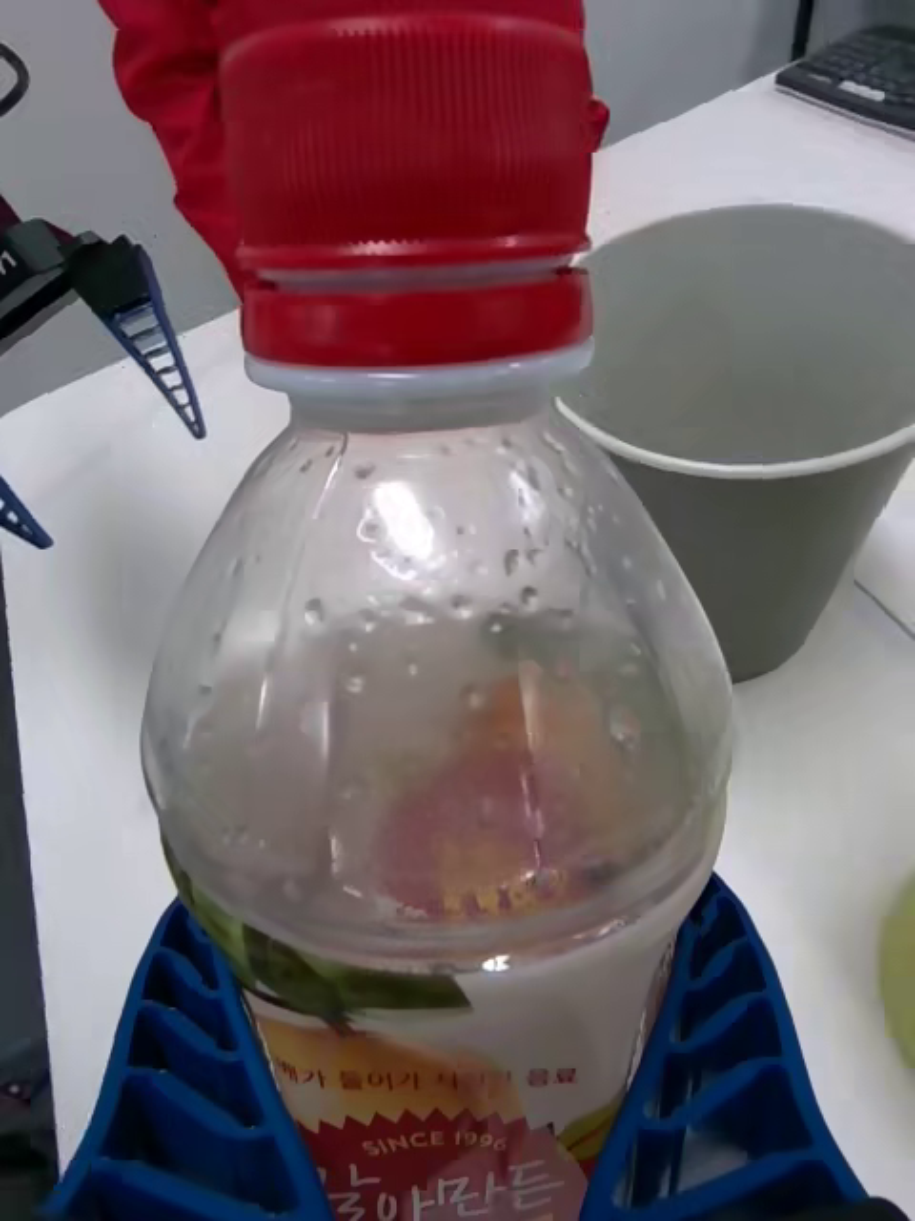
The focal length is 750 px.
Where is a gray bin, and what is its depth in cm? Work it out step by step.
Pixel: (765, 420)
Opposite edges: (736, 206), (736, 682)
Size in pixels = 682 − 206 = 476 px
Physical size ≈ 28.2 cm
Distance = focal length × physical size / size in pixels = 750 × 28.2 / 476 = 44.4 cm
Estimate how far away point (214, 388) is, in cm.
78.1
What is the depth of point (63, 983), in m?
0.45
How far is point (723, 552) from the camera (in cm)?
35.8
